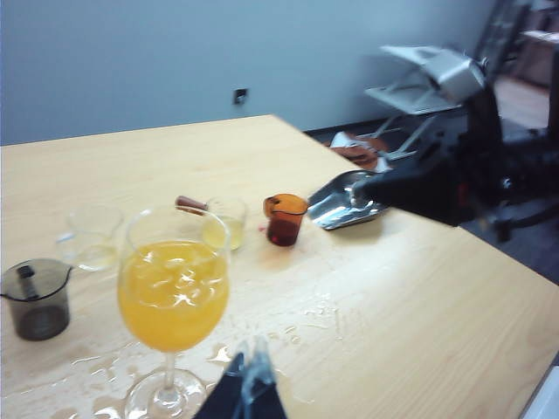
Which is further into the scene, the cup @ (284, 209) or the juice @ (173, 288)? The cup
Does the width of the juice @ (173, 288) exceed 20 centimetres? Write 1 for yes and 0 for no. 0
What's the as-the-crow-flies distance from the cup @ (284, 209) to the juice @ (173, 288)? 33.9 centimetres
